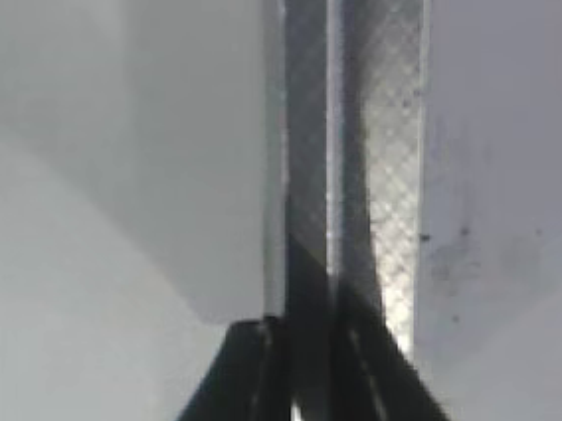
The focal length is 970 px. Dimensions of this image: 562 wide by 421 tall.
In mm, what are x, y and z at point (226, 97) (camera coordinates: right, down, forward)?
(-7, -14, 117)

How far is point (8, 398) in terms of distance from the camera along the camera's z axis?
5.32 inches

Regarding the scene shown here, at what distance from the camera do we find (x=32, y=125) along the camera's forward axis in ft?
0.379

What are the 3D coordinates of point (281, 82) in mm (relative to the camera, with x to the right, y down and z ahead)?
(0, -14, 105)

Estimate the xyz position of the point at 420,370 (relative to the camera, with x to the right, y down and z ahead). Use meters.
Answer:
(0.018, 0.021, 0.129)

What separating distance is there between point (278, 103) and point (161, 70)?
1.6 centimetres

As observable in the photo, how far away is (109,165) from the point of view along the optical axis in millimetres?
120

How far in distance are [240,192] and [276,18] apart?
28 mm

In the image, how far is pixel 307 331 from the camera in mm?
120

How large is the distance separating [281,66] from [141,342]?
0.049 meters

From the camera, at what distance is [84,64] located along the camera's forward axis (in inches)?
4.43

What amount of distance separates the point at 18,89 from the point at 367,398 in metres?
0.053

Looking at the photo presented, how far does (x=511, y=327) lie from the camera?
0.126 m

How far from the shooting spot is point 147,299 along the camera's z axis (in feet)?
0.427

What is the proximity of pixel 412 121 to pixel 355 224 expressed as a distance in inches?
0.55

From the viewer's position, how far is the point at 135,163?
0.394 feet

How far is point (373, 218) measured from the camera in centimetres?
11.3

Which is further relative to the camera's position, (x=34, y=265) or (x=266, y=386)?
(x=34, y=265)

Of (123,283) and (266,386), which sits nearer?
(266,386)

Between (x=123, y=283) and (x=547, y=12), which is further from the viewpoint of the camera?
(x=123, y=283)
